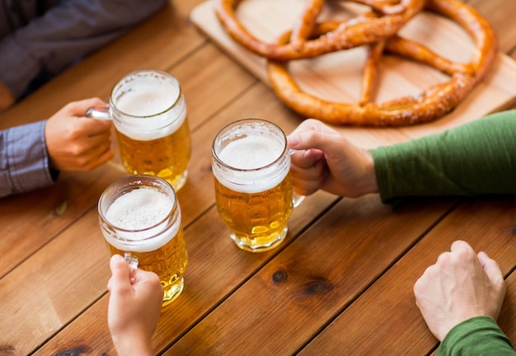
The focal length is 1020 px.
| measured distance the beer mug located at (x=253, y=183) to point (x=30, y=101) (meters) | 0.44 |
| the beer mug located at (x=253, y=183) distance to camera (meters) | 1.08 |
| distance between point (x=63, y=268) and point (x=469, y=63) (meters) | 0.58 |
| depth to point (x=30, y=101) (meters) | 1.39 |
| point (x=469, y=63) camera range (meters) | 1.34 |
| depth to point (x=193, y=188) (meters) | 1.26 |
| depth reading for point (x=63, y=268) (meters) | 1.18 |
